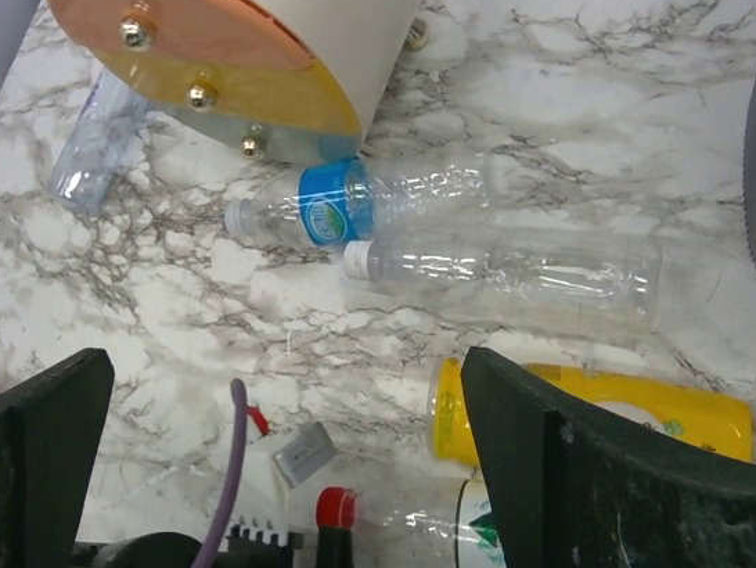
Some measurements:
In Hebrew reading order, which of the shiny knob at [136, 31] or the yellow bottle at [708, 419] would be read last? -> the shiny knob
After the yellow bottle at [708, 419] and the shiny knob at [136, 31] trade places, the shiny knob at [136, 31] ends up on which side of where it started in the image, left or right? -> right
